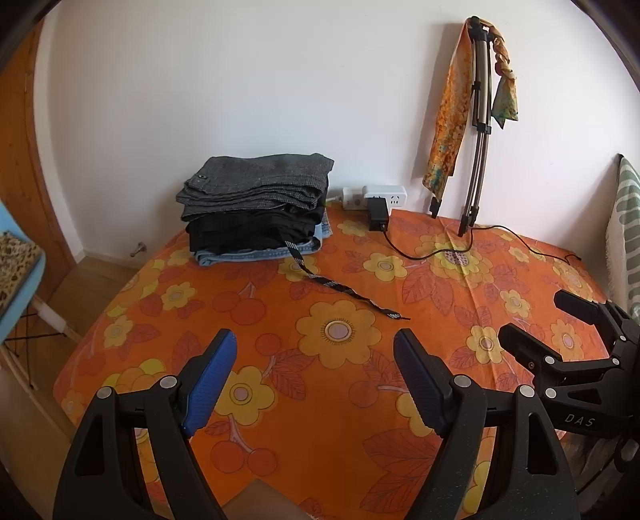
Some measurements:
<question>Range to the spot at (423,456)?
A) 246 millimetres
B) 166 millimetres</question>
<answer>B) 166 millimetres</answer>
<question>Compute the norm of the vector from the spot at (270,447) to the spot at (486,122).
A) 619 millimetres
B) 219 millimetres
C) 368 millimetres</question>
<answer>A) 619 millimetres</answer>
<question>I'd like to know which is nearer the camera: the spot at (270,447) or the spot at (309,161).
A) the spot at (270,447)
B) the spot at (309,161)</question>
<answer>A) the spot at (270,447)</answer>
<question>How far does the camera sit from the spot at (449,406)?
A) 87 millimetres
B) 44 millimetres
C) 62 millimetres
D) 122 millimetres</question>
<answer>C) 62 millimetres</answer>
<question>Using depth, how far is the spot at (280,366) from the spot at (482,230)?
A) 569 millimetres
B) 895 millimetres</question>
<answer>A) 569 millimetres</answer>
